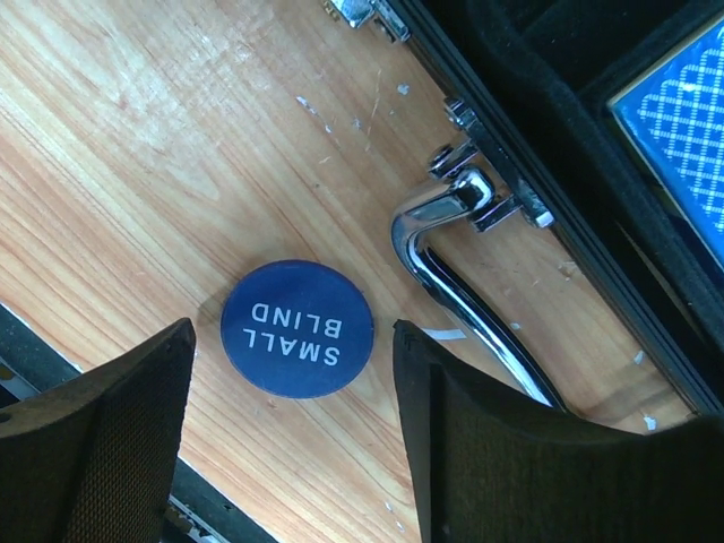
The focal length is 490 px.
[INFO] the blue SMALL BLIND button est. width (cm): 5
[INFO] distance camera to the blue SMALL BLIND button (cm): 15
